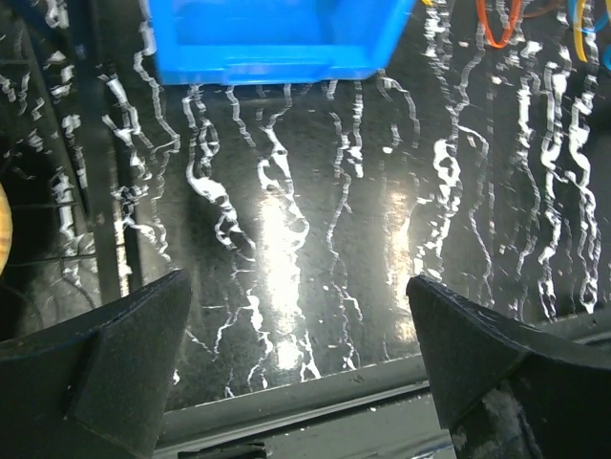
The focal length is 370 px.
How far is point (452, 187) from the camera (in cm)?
35.3
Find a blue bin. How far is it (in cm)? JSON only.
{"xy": [298, 52], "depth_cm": 24.1}
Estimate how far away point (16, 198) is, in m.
0.251
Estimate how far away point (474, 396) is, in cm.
9.2
